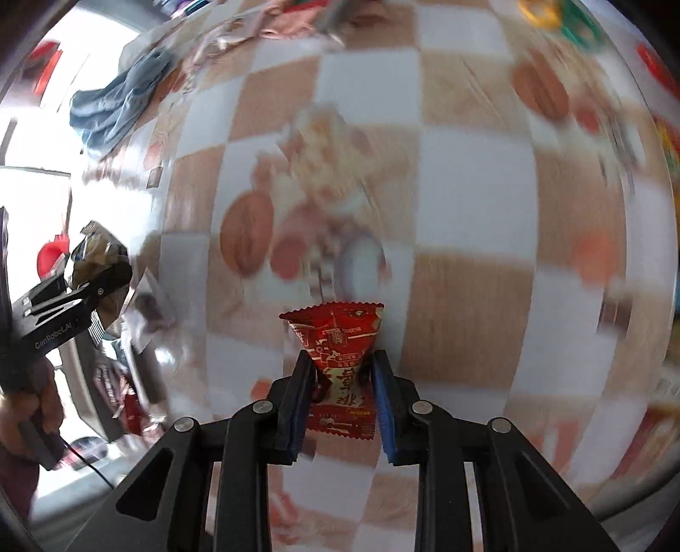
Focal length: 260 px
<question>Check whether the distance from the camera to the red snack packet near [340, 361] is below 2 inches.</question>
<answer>nope</answer>
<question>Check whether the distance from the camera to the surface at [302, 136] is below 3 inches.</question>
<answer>nope</answer>
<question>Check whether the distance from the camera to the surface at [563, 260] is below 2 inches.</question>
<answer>nope</answer>
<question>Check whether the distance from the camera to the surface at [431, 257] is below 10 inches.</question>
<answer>yep</answer>
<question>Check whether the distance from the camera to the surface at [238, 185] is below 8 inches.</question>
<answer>yep</answer>
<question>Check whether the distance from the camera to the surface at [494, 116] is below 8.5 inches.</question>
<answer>yep</answer>
